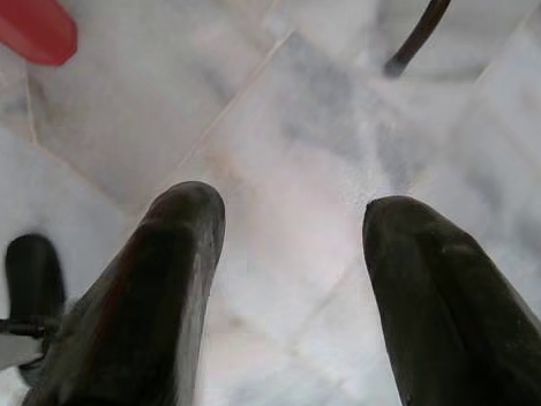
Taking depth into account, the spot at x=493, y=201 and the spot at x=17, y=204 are 67.3 centimetres apart.
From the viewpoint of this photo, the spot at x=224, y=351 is 65.8 centimetres away.
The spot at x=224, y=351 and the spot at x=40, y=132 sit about 39.2 centimetres from each other.
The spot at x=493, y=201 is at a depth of 68.8 centimetres.
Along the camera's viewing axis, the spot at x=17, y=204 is 62.1 centimetres out.
